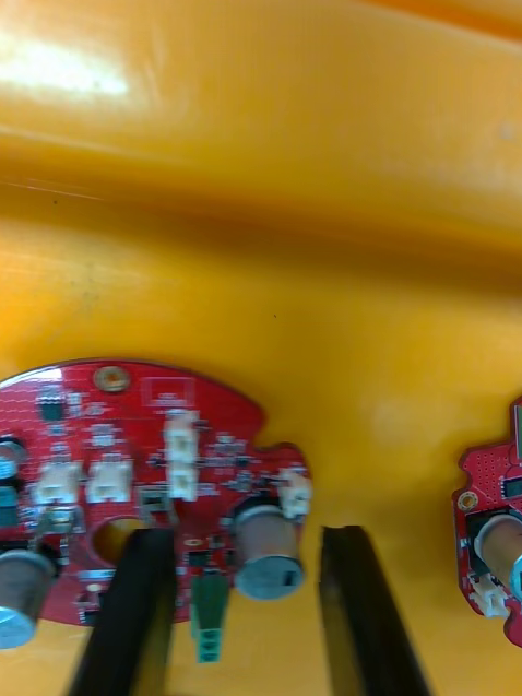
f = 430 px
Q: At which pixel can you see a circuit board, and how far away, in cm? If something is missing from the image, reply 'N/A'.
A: (x=131, y=437), 10.2 centimeters
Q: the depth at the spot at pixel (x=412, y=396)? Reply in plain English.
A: The spot at pixel (x=412, y=396) is at a depth of 11.5 centimeters.
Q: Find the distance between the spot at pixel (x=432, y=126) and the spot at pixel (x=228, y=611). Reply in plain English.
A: The Euclidean distance from the spot at pixel (x=432, y=126) to the spot at pixel (x=228, y=611) measures 14.4 centimeters.
